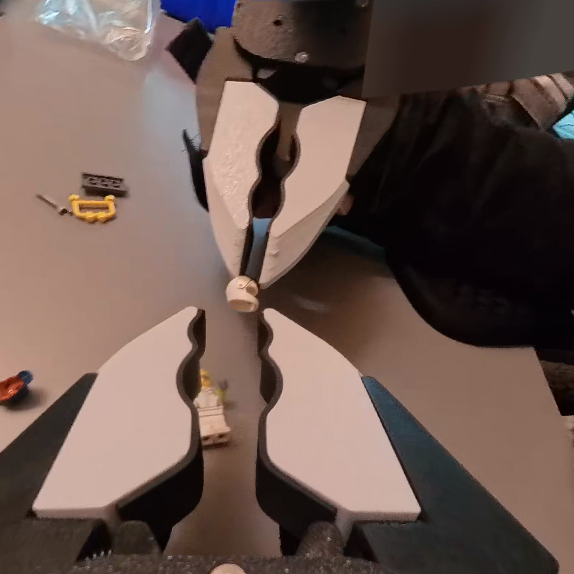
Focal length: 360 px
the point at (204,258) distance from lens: 0.262 m.
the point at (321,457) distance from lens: 0.070 m.
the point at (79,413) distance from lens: 0.072 m.
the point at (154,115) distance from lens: 0.369 m.
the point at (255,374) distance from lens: 0.212 m.
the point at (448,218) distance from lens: 0.304 m.
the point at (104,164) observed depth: 0.291 m.
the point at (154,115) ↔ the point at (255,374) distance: 0.293 m.
